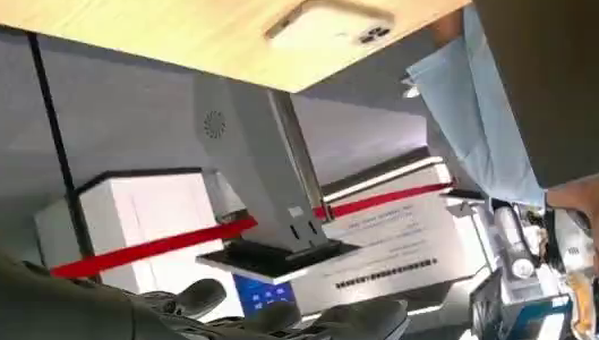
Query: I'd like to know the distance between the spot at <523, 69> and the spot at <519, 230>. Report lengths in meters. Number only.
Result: 1.808
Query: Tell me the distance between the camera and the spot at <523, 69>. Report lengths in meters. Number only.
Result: 0.322
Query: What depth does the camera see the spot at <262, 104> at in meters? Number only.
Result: 1.592
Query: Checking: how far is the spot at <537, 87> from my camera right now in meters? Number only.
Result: 0.315
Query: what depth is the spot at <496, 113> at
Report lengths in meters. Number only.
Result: 0.858
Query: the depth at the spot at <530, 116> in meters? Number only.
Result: 0.315
